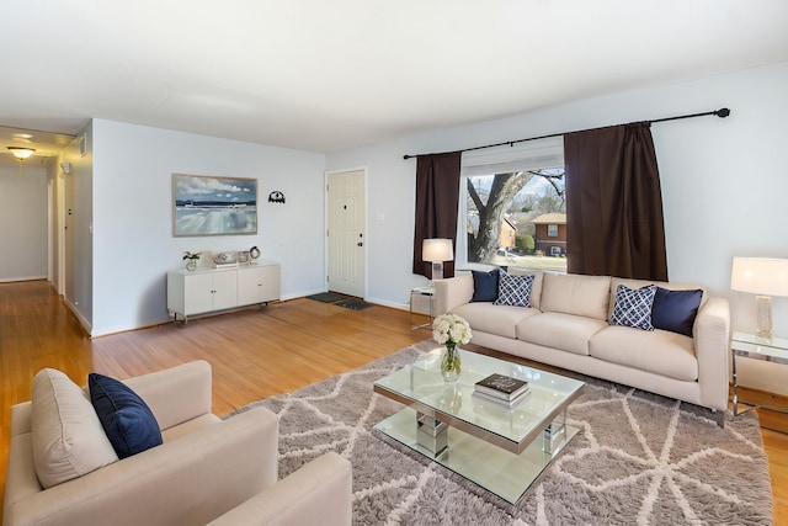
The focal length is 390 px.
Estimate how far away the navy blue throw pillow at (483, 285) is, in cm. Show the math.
Endpoints: (485, 271), (485, 302)
Actual size ≈ 31.9 cm
Size in pixels = 302 − 271 = 31 px
Depth = focal length × actual size / size in pixels = 390 × 31.9 / 31 = 401.3 cm
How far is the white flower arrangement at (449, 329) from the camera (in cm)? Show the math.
Endpoints: (431, 329), (471, 329)
Actual size ≈ 23.2 cm
Size in pixels = 471 − 431 = 40 px
Depth = focal length × actual size / size in pixels = 390 × 23.2 / 40 = 226.2 cm
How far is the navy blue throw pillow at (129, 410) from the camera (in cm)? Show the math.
Endpoints: (94, 372), (132, 455)
Actual size ≈ 29.4 cm
Size in pixels = √((132 − 94)² + (455 − 372)²) = 91 px
Depth = focal length × actual size / size in pixels = 390 × 29.4 / 91 = 126.0 cm
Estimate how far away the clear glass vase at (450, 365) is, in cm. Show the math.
Endpoints: (450, 344), (450, 382)
Actual size ≈ 22.8 cm
Size in pixels = 382 − 344 = 38 px
Depth = focal length × actual size / size in pixels = 390 × 22.8 / 38 = 234.0 cm
